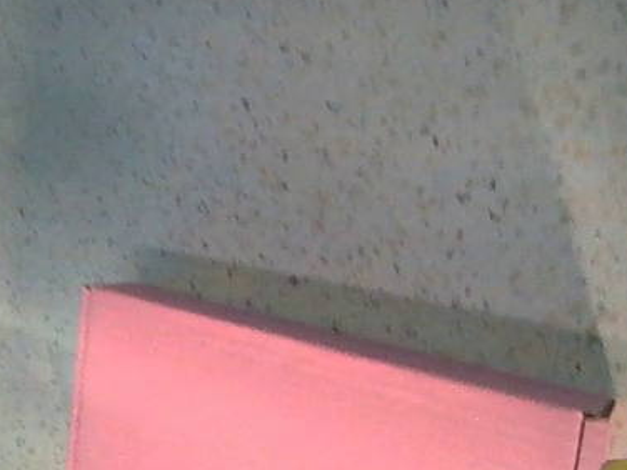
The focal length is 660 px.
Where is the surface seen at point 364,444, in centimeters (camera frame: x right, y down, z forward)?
(1.5, 6.4, 20.0)

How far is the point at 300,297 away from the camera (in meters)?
0.25

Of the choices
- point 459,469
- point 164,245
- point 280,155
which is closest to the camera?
point 459,469

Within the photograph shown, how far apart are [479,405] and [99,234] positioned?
19.9 centimetres

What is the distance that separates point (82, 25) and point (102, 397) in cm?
18.3

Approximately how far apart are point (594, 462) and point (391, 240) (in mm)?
92

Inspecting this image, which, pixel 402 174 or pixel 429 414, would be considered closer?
pixel 429 414

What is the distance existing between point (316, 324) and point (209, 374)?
0.143ft

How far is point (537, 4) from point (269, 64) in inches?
3.94

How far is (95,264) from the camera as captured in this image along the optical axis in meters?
0.31

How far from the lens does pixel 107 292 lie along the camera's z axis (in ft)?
0.85

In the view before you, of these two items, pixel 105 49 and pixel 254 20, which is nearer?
pixel 254 20

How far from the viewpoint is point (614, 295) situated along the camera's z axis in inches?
7.63

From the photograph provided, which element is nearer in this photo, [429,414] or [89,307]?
[429,414]

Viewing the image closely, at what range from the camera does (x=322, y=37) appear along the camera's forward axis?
0.25 metres

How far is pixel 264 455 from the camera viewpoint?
218 millimetres

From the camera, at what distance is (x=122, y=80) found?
30.2 centimetres

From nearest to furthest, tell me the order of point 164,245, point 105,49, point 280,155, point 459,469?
1. point 459,469
2. point 280,155
3. point 164,245
4. point 105,49

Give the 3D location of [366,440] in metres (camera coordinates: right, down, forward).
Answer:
(0.016, 0.063, 0.200)

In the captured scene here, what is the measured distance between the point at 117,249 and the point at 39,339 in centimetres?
7.6

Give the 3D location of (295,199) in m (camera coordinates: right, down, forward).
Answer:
(-0.007, -0.014, 0.250)

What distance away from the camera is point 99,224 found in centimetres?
30.8

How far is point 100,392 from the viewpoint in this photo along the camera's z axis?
26.1 cm
